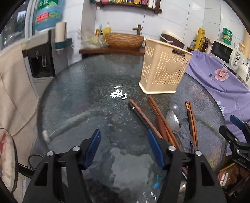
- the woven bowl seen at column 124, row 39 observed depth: 67 cm
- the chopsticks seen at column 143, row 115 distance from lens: 21 cm
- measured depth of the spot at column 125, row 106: 24 cm
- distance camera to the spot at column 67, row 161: 5 cm
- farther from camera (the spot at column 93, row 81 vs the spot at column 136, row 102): the spot at column 93, row 81
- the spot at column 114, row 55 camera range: 58 cm
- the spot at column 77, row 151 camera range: 7 cm
